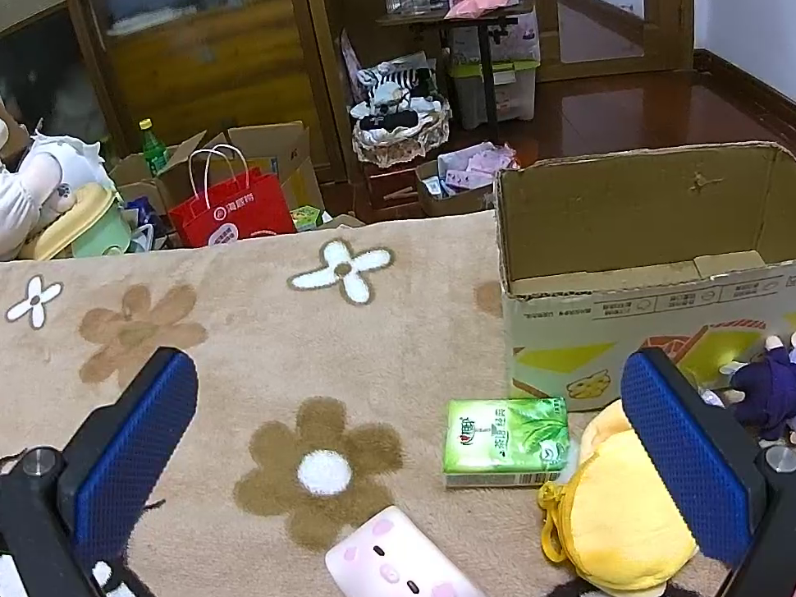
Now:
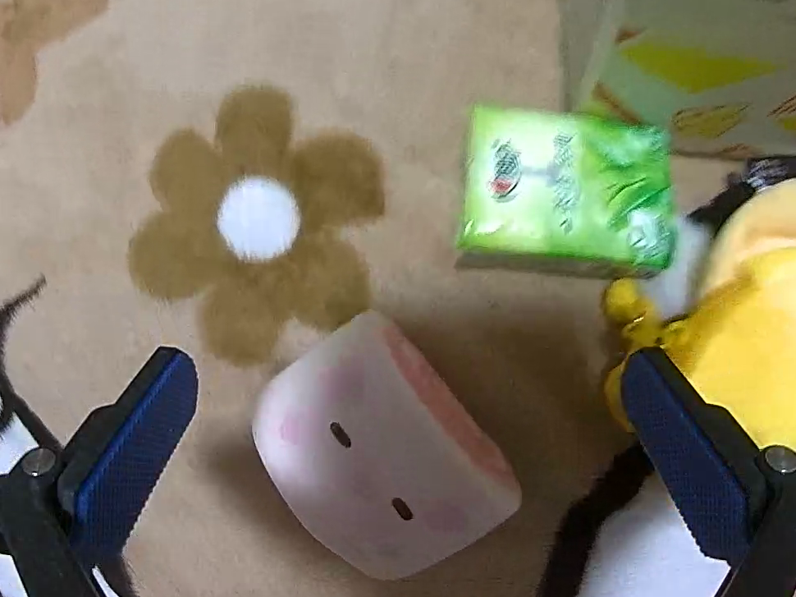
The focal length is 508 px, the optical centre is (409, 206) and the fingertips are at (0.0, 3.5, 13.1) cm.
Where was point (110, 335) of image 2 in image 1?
[220, 532]
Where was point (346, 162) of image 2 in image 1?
[379, 441]
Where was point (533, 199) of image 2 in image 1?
[483, 443]
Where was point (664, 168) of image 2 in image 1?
[563, 417]
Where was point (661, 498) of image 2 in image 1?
out of view
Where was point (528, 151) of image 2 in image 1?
[480, 419]
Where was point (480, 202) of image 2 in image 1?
[453, 448]
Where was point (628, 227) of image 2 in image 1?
[539, 450]
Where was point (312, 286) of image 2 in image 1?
[358, 508]
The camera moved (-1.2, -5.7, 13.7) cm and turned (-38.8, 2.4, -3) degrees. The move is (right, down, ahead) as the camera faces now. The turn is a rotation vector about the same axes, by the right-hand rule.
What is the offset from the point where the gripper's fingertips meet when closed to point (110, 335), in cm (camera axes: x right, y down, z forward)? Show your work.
Same point in image 1: (220, 532)
Lens distortion: too large to triangulate
Depth ≈ 18.5 cm
Right of the camera ≈ -12.8 cm
Down from the camera ≈ 5.5 cm
From the fingertips = (right, down, depth) - fingertips = (-12.8, 5.5, 18.5) - (0.0, 3.5, 13.1) = (-12.8, 2.0, 5.4) cm
Would closing now pinch that exact spot? no
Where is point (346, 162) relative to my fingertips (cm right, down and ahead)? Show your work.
Same point in image 1: (379, 441)
Lens distortion: too large to triangulate
Depth ≈ 19.9 cm
Right of the camera = (x - centre x) × depth / focal length = (346 - 409) × 19.9 / 508 = -2.5 cm
Down from the camera = (y - centre y) × depth / focal length = (162 - 206) × 19.9 / 508 = -1.7 cm
From the fingertips = (right, down, depth) - fingertips = (-2.5, -1.7, 19.9) - (0.0, 3.5, 13.1) = (-2.5, -5.2, 6.8) cm
Would closing now pinch that exact spot? no
